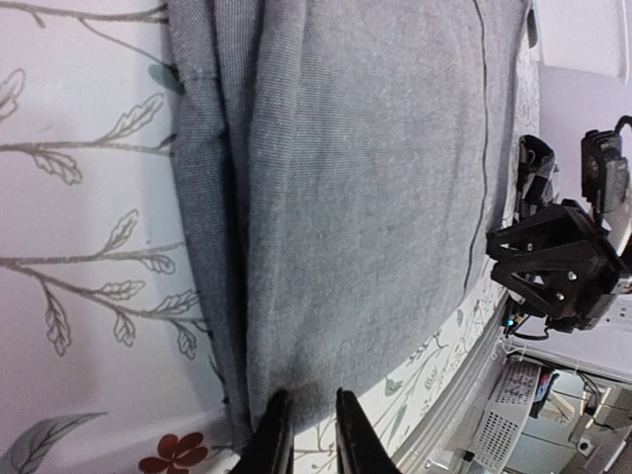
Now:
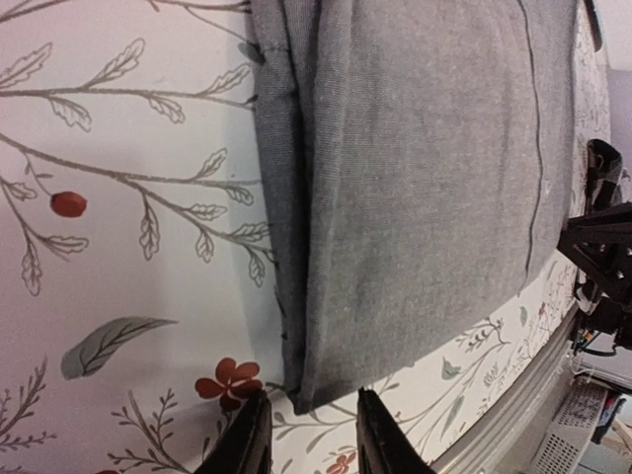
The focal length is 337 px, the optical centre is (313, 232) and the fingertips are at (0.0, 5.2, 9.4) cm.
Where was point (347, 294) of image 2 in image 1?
[285, 353]
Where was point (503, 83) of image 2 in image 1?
[458, 105]
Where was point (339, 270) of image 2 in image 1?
[278, 336]
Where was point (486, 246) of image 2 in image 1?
[428, 277]
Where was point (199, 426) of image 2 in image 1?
out of view
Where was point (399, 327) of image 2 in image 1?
[335, 367]
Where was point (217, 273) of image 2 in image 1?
[143, 355]
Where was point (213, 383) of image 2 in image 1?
[157, 460]
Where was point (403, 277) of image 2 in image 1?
[343, 327]
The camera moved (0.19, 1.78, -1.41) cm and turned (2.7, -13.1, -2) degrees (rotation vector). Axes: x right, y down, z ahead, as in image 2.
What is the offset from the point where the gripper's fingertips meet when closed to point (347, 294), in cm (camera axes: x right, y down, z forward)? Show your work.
Same point in image 1: (285, 353)
Lens distortion: small
Corrected for the turn = (285, 353) rotated by (-2.7, 13.1, 2) degrees = (358, 372)
Parallax in y = 372 - 294 = 78 px
Pixels from centre = 372 - 232 = 140 px
Depth = (focal length × move down - pixels from centre × move ahead) / parallax = (337 × 1.78 - 140 × (-1.41)) / 78 = (599.86 - (-197.4)) / 78 = 797.26 / 78 = 10.2 cm
Right of the camera = (x - centre x) × depth / focal length = (347 - 313) × 10.2 / 337 = 1.0 cm
Down from the camera = (y - centre y) × depth / focal length = (294 - 232) × 10.2 / 337 = 1.9 cm
From the fingertips = (right, down, depth) - fingertips = (1.0, 1.9, 10.2) - (0.0, 5.2, 9.4) = (1.0, -3.3, 0.8) cm
Between the fingers? no
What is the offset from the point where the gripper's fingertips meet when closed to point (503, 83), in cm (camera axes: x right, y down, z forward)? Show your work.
Same point in image 1: (458, 105)
Lens distortion: too large to triangulate
Depth ≈ 13.8 cm
Right of the camera ≈ 9.4 cm
Down from the camera ≈ -7.4 cm
From the fingertips = (right, down, depth) - fingertips = (9.4, -7.4, 13.8) - (0.0, 5.2, 9.4) = (9.4, -12.6, 4.4) cm
Between the fingers? no
